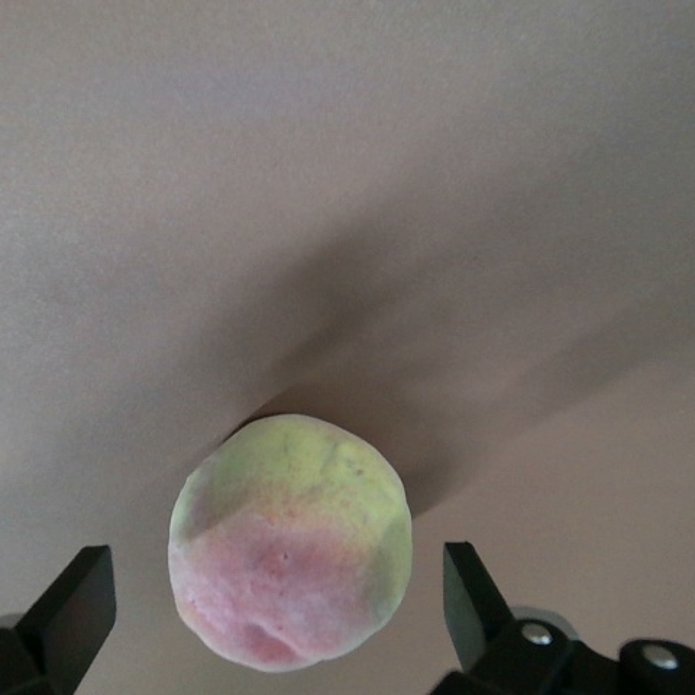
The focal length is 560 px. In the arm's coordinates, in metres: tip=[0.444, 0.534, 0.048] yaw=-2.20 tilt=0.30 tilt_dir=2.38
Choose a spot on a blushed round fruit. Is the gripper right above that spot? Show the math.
Blushed round fruit: pixel (291, 543)
Spot straight below the gripper: (279, 553)
Offset right in the image ~ 0.004 m
Offset up in the image ~ 0.009 m
Image right, in the arm's axes = (cos(yaw), sin(yaw)) = (cos(-2.20), sin(-2.20)) = (-0.589, -0.808)
Image up, in the arm's axes = (-sin(yaw), cos(yaw)) = (0.808, -0.589)
Move = offset right * image right + offset up * image up = 0.004 * (-0.589, -0.808) + 0.009 * (0.808, -0.589) = (0.005, -0.009) m
Target = tip + move = (0.444, 0.534) + (0.005, -0.009) = (0.449, 0.525) m
Distance to move = sqrt(0.005**2 + (-0.009)**2) = 0.010 m
Lined up (within 0.02 m)? 0.010 < 0.02, so yes
